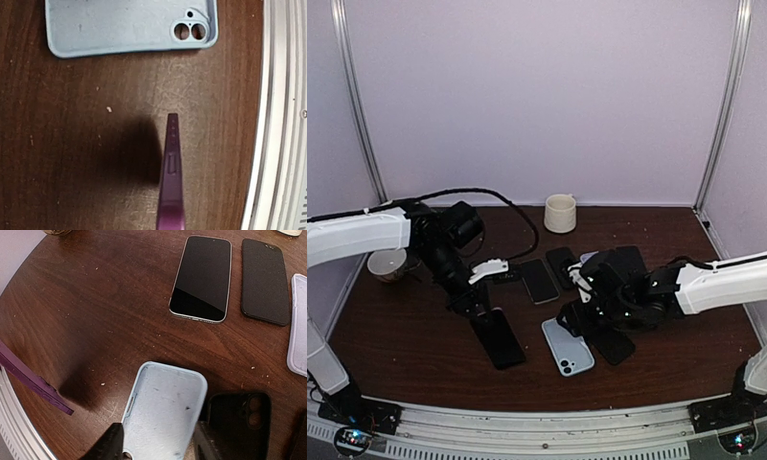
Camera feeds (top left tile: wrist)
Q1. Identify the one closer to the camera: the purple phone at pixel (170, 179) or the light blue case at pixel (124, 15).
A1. The purple phone.

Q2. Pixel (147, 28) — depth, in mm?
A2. Roughly 215 mm.

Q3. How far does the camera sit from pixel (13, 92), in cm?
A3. Roughly 18 cm.

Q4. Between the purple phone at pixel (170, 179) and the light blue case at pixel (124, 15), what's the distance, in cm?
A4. Roughly 17 cm.

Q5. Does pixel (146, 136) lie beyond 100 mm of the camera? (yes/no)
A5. Yes.

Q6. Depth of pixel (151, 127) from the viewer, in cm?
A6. Roughly 22 cm.

